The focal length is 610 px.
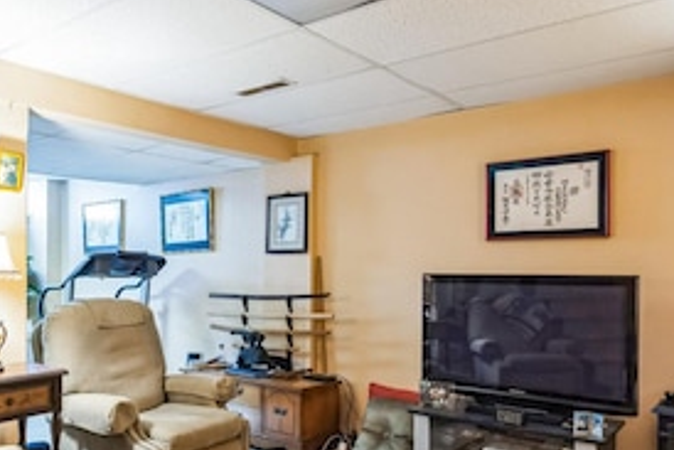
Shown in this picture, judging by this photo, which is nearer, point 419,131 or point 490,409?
point 490,409

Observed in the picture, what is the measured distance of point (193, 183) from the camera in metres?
5.24

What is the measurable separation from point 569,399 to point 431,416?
67 centimetres

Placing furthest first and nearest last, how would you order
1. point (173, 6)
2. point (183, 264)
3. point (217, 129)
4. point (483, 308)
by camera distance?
point (183, 264) > point (217, 129) > point (483, 308) > point (173, 6)

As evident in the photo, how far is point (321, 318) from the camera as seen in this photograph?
4.30m

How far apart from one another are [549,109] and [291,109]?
148cm

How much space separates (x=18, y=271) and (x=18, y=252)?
0.44 ft

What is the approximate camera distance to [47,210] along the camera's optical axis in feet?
20.7

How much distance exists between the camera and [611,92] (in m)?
3.63

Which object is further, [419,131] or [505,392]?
[419,131]

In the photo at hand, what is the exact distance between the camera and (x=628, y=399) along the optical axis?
302cm

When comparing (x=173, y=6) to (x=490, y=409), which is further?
(x=490, y=409)

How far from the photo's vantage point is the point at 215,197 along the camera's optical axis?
5100 mm

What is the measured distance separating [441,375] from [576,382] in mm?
703

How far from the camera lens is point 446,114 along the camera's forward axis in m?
4.10

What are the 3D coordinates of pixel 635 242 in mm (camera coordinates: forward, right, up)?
(3496, 1523, -118)

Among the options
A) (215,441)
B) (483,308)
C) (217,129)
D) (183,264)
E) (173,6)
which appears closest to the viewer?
(173,6)

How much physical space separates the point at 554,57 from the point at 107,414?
8.66 ft

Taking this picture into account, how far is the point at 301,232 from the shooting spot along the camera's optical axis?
4.56 metres

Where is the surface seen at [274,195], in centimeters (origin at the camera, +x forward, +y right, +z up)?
(474, -52, 21)

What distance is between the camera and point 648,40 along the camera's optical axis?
2976mm

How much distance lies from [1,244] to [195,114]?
164 cm

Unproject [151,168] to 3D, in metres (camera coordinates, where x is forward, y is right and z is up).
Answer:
(4.83, -1.52, 0.44)
